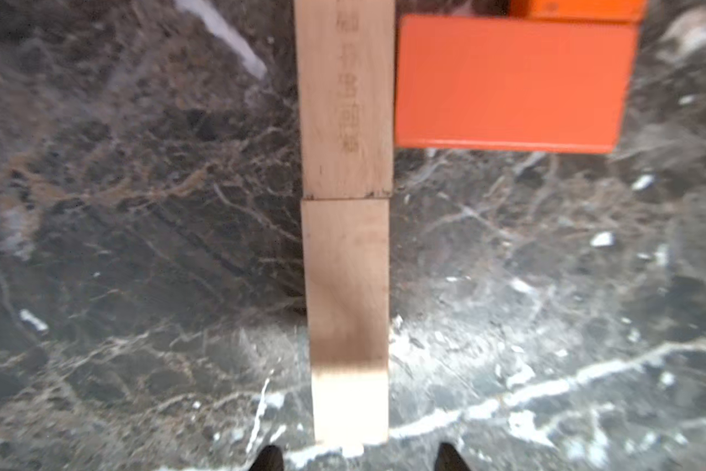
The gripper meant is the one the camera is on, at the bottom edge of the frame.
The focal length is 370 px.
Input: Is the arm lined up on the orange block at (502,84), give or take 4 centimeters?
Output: nope
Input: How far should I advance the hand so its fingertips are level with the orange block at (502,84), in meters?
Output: about 0.042 meters
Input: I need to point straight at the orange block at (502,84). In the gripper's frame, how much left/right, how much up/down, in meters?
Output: right 0.038 meters, up 0.081 meters
